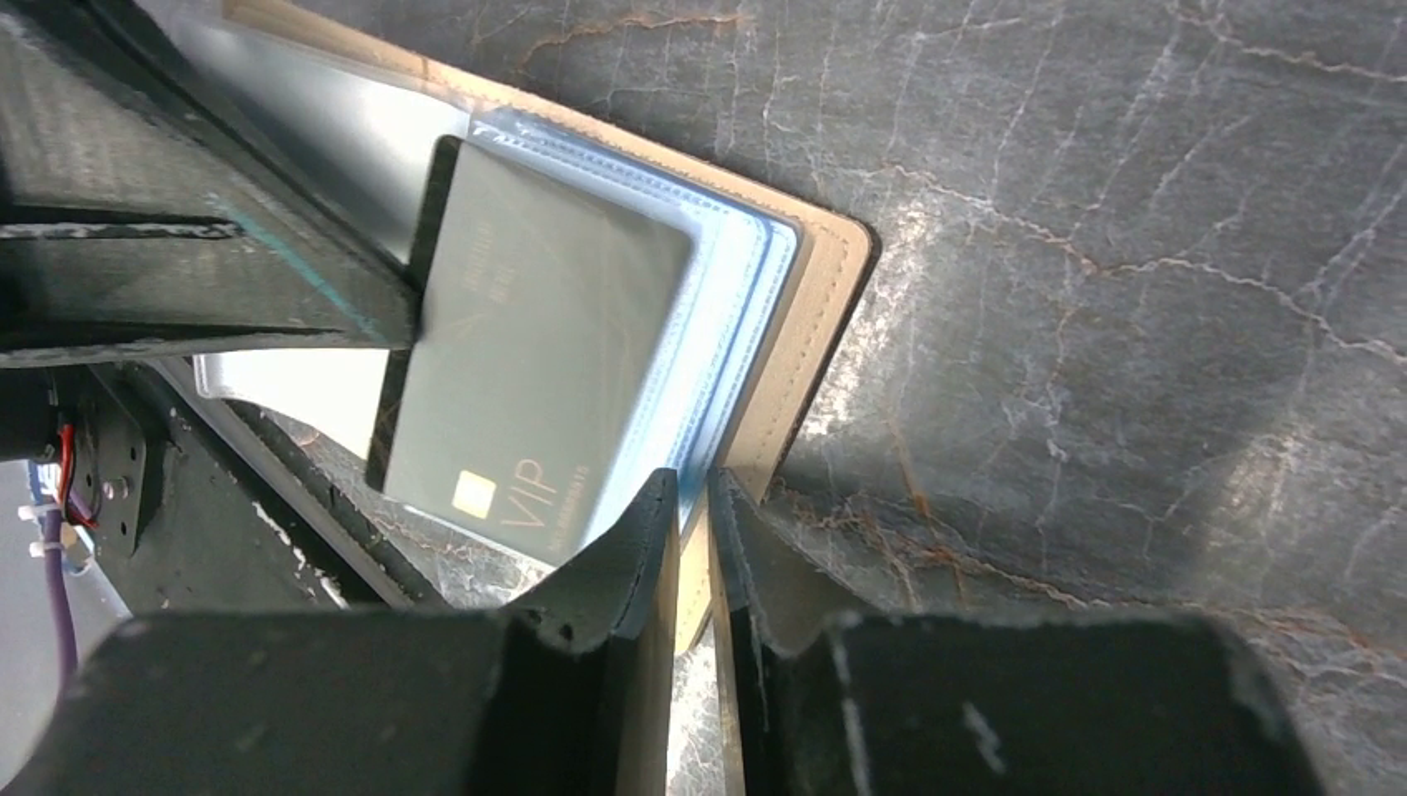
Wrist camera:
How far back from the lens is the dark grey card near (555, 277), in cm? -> 14.7 centimeters
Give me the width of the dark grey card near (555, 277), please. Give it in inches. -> 1.9 inches
